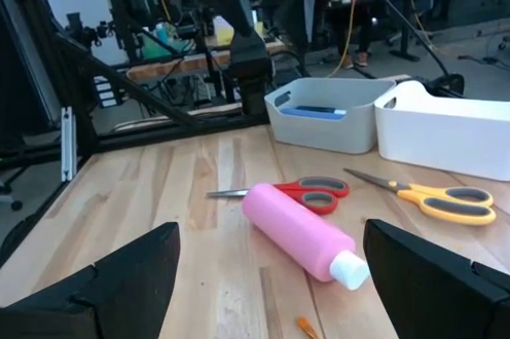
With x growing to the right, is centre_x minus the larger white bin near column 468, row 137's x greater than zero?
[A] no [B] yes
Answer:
[A]
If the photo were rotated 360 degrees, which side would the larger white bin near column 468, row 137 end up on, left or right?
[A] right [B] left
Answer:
[A]
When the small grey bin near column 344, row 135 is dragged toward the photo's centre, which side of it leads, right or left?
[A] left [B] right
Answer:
[A]
